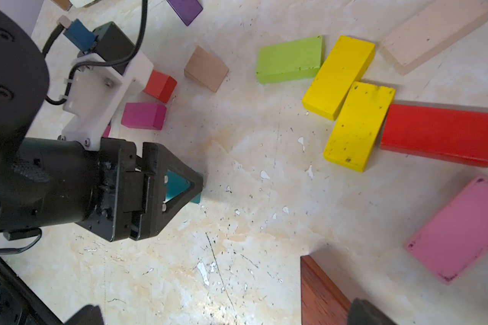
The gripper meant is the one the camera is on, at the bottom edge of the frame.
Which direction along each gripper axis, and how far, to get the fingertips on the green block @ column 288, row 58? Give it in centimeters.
The TCP reaches the green block @ column 288, row 58 after a tool-frame translation of 5.7 centimeters to the right, 6.8 centimeters up and 19.2 centimeters forward.

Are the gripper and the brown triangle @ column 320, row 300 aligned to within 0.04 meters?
No.

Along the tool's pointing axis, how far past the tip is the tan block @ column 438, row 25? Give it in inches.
Around 5.8 inches to go.

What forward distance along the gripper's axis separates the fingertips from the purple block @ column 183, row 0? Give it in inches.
12.4 inches more.

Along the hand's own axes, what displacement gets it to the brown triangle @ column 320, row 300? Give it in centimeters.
Shift 6.2 centimeters to the right, 5.9 centimeters down and 5.4 centimeters forward.

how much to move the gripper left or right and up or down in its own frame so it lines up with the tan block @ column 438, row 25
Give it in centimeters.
The in-plane displacement from the gripper axis to the tan block @ column 438, row 25 amounts to 15.2 centimeters to the right and 9.3 centimeters up.

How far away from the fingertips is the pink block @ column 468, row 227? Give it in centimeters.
Around 15.7 centimeters to the pink block @ column 468, row 227.

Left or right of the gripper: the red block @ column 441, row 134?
Right for the red block @ column 441, row 134.

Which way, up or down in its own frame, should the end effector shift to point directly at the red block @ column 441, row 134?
In the end effector's frame, pointing straight at the red block @ column 441, row 134 requires the gripper to move up.

